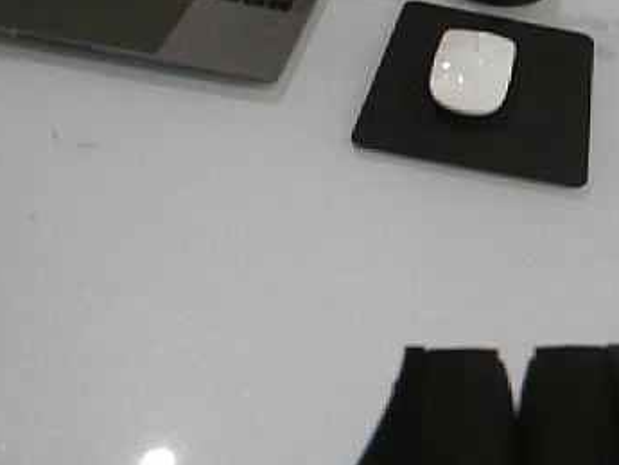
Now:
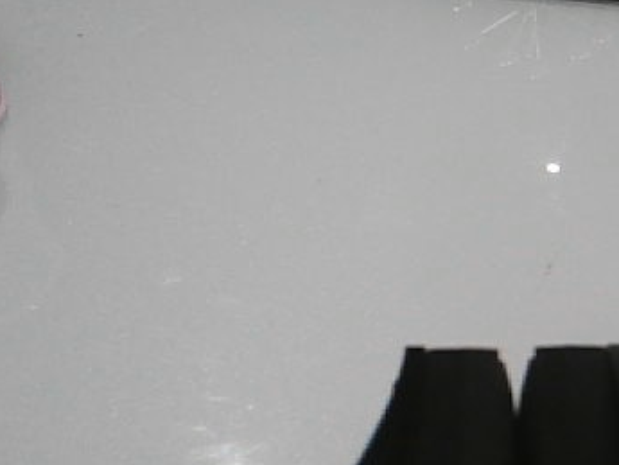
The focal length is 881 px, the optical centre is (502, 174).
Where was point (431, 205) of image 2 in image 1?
[353, 445]
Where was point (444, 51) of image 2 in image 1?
[379, 243]
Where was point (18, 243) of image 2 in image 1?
out of view
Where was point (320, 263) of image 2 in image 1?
out of view
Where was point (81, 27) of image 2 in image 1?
[34, 205]
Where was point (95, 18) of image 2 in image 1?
[49, 193]
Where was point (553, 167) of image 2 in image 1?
hidden
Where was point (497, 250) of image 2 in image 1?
out of view
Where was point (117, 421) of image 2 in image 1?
out of view
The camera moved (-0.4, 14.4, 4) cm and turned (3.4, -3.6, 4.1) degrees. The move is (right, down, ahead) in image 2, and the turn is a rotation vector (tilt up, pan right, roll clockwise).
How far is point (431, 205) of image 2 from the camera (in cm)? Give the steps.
In image 1: (353, 445)
Lens distortion: small
Without the rotation = (353, 445) rotated by (-3.4, 3.6, -4.1) degrees = (429, 509)
Parallax in y = 509 − 205 = 304 px
Pixels from centre = 509 − 174 = 335 px
Depth = (focal length × move down − pixels from centre × move ahead) ÷ parallax = (881 × 14.4 − 335 × 4) ÷ 304 = (12686.4 − 1340) ÷ 304 = 11346.4 ÷ 304 = 37.3 cm
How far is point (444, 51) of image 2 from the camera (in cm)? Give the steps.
In image 1: (379, 243)
Lens distortion: small
Without the rotation = (379, 243) rotated by (-3.4, 3.6, -4.1) degrees = (441, 302)
Parallax in y = 302 − 51 = 251 px
Pixels from centre = 302 − 174 = 128 px
Depth = (focal length × move down − pixels from centre × move ahead) ÷ parallax = (881 × 14.4 − 128 × 4) ÷ 251 = (12686.4 − 512) ÷ 251 = 12174.4 ÷ 251 = 48.5 cm
